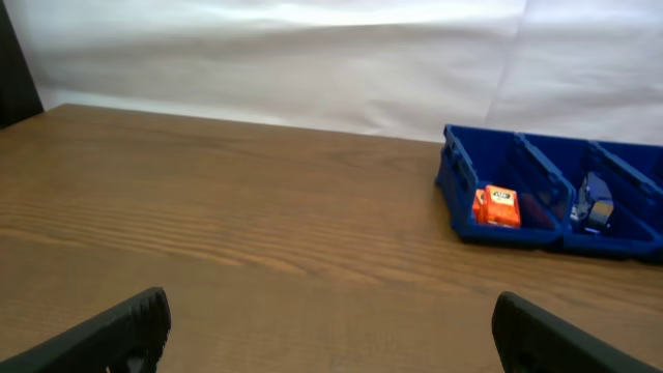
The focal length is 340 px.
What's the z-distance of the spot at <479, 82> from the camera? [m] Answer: 0.528 m
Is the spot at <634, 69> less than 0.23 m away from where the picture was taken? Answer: no
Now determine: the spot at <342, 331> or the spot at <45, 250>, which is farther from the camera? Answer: the spot at <45, 250>
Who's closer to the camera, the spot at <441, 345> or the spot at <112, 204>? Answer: the spot at <441, 345>
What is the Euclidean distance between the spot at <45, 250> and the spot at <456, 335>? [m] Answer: 0.390 m
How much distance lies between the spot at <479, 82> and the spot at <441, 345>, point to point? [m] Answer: 0.419 m
